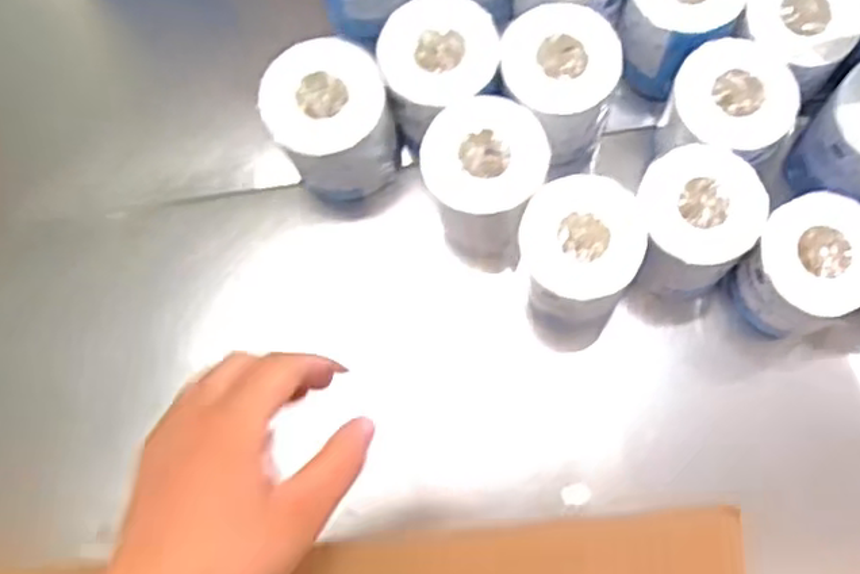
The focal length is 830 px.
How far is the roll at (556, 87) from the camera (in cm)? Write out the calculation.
Endpoints: (559, 2), (559, 176)
Actual size ≈ 15.2 cm
Apparent size = 176 − 2 = 174 px
Depth = focal length × actual size / apparent size = 830 × 15.2 / 174 = 72.5 cm
